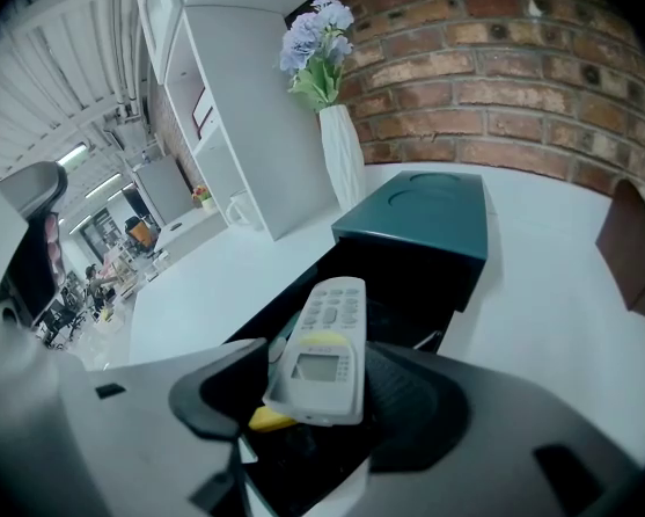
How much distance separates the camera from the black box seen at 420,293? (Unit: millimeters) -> Its depth is about 157 millimeters.
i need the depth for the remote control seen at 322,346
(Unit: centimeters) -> 9.2 centimeters, roughly.
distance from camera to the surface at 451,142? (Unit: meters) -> 0.277 meters from the camera.
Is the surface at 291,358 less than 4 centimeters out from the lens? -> No.
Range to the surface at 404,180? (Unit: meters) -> 0.265 meters from the camera.
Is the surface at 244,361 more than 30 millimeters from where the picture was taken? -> Yes.
